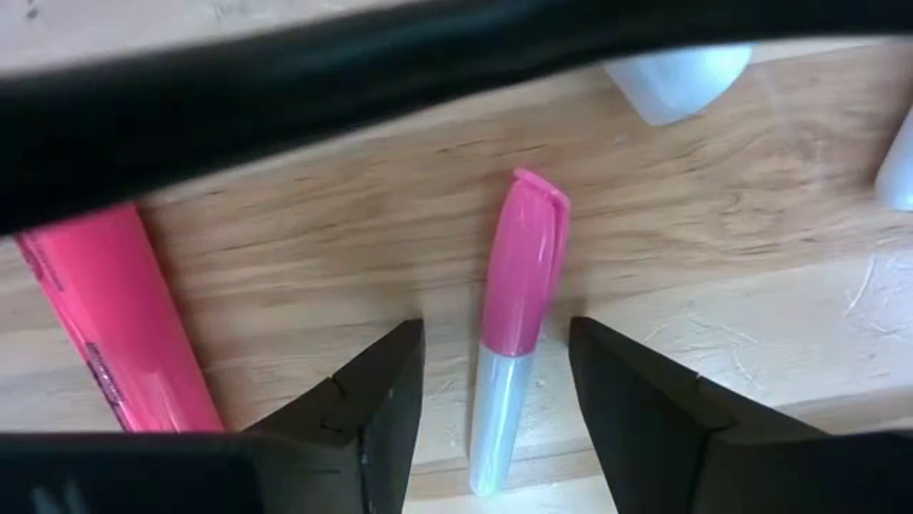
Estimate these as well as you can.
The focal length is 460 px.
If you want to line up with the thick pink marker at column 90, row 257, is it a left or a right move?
left
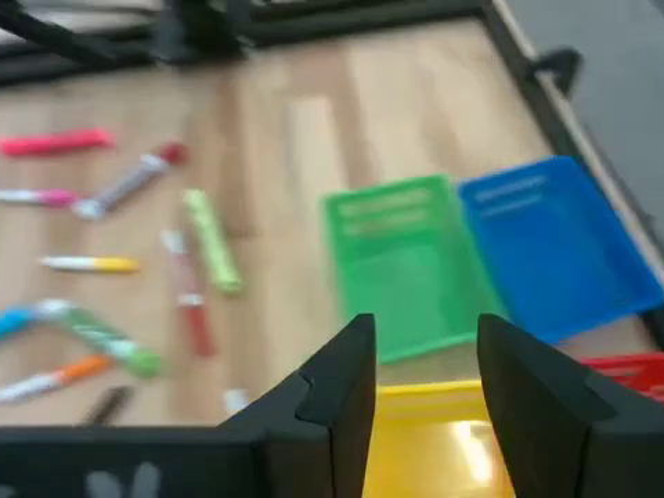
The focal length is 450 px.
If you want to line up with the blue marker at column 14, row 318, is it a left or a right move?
left
